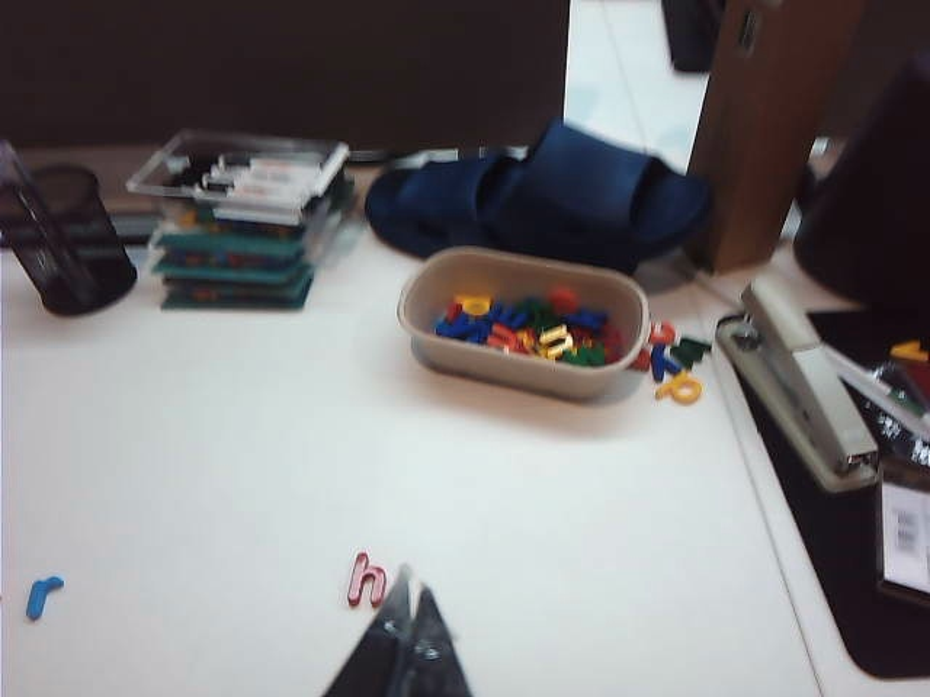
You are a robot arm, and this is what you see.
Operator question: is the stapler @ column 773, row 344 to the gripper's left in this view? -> No
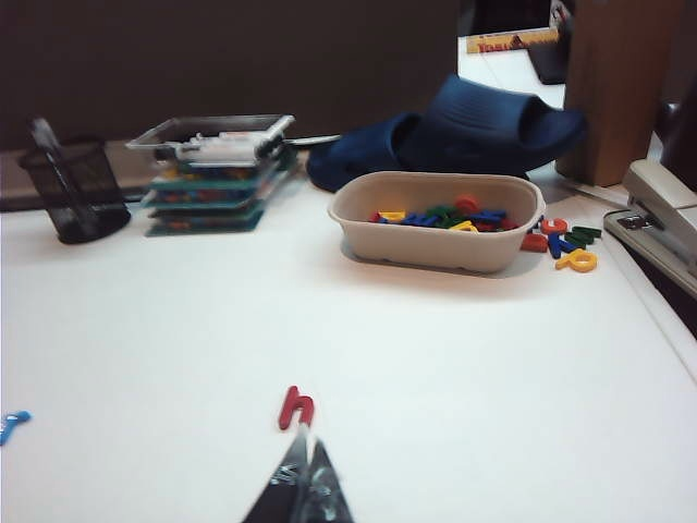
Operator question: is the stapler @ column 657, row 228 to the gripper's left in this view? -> No
